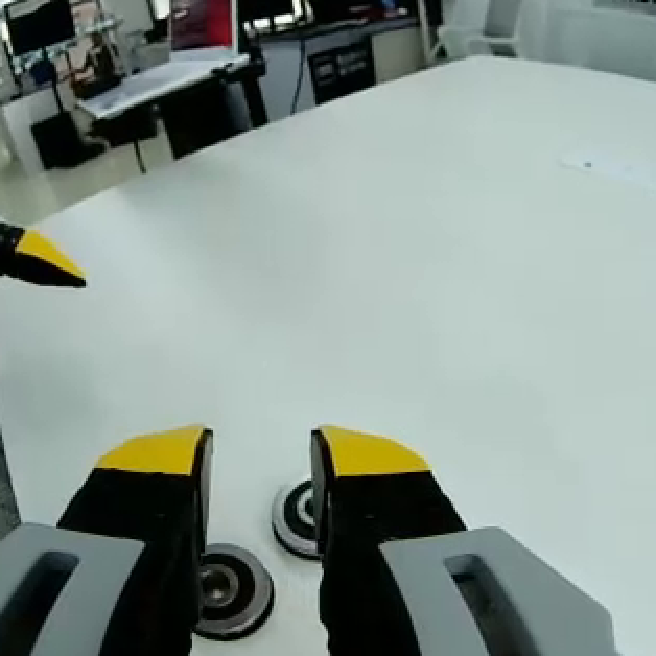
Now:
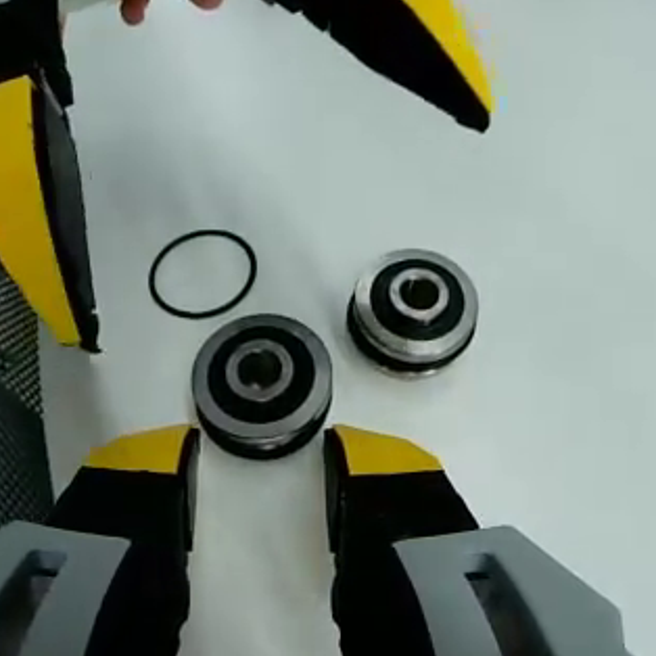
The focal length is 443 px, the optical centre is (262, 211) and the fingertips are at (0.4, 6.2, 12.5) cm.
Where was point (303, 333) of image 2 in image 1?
[241, 553]
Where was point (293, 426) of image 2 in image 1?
[248, 617]
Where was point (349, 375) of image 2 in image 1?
[285, 570]
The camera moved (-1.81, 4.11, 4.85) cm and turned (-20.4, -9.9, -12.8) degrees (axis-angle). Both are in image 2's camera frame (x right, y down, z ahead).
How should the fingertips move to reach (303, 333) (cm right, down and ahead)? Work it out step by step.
In image 1: (241, 553)
Lens distortion: too large to triangulate
Depth by eye: about 13.1 cm
Right of the camera = (x - centre x) * depth / focal length = (303 - 262) * 13.1 / 443 = 1.2 cm
Down from the camera = (y - centre y) * depth / focal length = (333 - 211) * 13.1 / 443 = 3.6 cm
From the fingertips = (right, down, depth) - fingertips = (1.2, 3.6, 13.1) - (0.4, 6.2, 12.5) = (0.8, -2.6, 0.6) cm
Would the fingertips close on that exact spot? no
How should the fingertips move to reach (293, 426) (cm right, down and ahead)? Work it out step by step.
In image 1: (248, 617)
Lens distortion: too large to triangulate
Depth by eye: about 11.1 cm
Right of the camera: about 0.9 cm
Down from the camera: about 5.9 cm
From the fingertips = (right, down, depth) - fingertips = (0.9, 5.9, 11.1) - (0.4, 6.2, 12.5) = (0.5, -0.3, -1.4) cm
Would the fingertips close on that exact spot? yes
